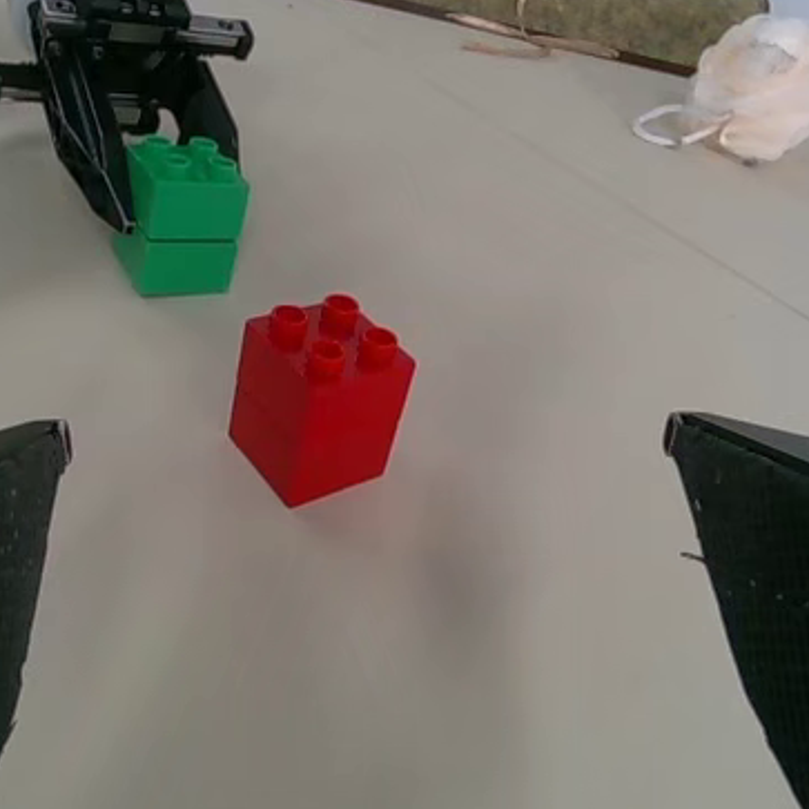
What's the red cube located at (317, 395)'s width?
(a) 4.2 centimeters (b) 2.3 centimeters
a
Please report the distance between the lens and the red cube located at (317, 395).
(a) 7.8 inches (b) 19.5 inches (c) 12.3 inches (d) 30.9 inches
a
